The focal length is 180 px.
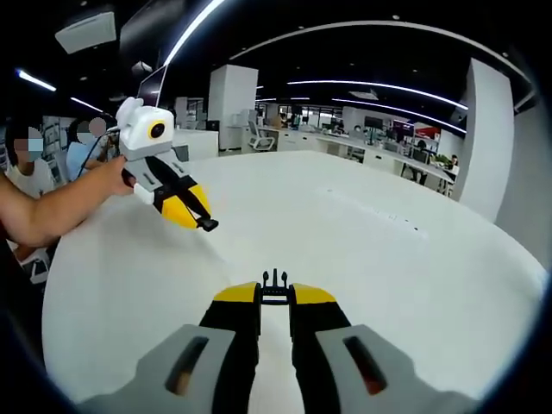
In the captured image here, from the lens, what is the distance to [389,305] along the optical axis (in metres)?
0.149

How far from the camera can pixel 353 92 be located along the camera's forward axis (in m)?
4.210

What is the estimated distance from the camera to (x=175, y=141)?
1705mm

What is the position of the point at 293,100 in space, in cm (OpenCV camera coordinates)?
(54.0, -316.0, 478.7)

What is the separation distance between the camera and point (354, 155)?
310.6 cm

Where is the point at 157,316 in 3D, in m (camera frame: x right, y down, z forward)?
(-0.111, 0.104, 0.117)

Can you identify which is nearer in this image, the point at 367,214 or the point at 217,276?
the point at 217,276

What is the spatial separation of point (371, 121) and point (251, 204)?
537.0 cm

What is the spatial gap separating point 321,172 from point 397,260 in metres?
0.477

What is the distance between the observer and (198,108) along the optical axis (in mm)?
4844

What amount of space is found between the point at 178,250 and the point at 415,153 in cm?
413.6

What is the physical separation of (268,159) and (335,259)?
0.606 m

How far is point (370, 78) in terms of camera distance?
3.327m

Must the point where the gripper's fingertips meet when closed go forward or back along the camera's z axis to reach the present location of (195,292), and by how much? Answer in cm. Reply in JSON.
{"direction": "forward", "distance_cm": 2.7}

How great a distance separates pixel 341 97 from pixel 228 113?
10.881 feet

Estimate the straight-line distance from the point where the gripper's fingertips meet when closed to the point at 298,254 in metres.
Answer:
0.105

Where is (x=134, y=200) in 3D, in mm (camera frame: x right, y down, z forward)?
(-316, -10, 315)

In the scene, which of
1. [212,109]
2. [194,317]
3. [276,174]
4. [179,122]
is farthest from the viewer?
[179,122]

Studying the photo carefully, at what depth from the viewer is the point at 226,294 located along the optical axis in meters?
0.085

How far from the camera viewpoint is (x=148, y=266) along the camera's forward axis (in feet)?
0.554

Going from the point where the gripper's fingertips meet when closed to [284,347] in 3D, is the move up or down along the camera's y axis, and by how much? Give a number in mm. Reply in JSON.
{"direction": "down", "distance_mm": 62}

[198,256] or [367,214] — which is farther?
[367,214]

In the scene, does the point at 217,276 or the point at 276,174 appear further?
the point at 276,174

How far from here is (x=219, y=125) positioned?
4.294m

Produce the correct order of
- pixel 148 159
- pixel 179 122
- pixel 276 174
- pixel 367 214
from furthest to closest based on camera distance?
pixel 179 122 → pixel 276 174 → pixel 367 214 → pixel 148 159

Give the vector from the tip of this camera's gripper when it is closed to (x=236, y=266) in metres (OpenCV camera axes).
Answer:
(-0.057, 0.016, 0.072)

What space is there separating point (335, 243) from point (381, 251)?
79 mm
